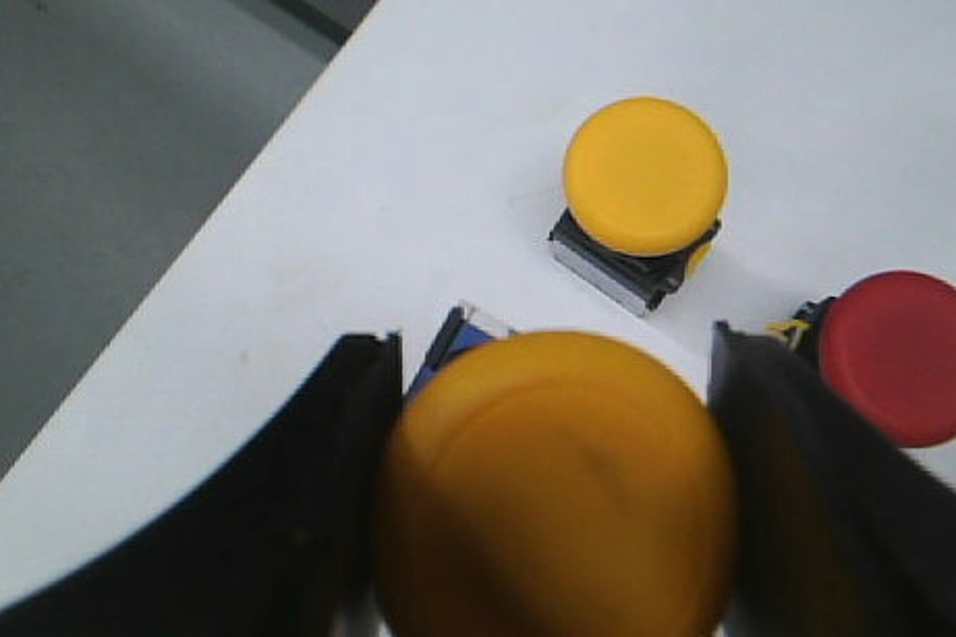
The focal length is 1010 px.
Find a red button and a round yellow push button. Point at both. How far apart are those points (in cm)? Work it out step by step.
Red button: at (907, 351), depth ≈ 22.0 cm
Round yellow push button: at (556, 501), depth ≈ 10.2 cm
Difference in the image plane ≈ 7.6 cm
Depth difference = 22.0 - 10.2 = 11.8 cm
Total distance = √(difference in the image plane² + depth difference²) = √(7.6² + 11.8²) = 14.0 cm
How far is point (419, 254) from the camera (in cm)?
30.6
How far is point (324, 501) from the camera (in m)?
0.08
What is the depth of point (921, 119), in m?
0.32
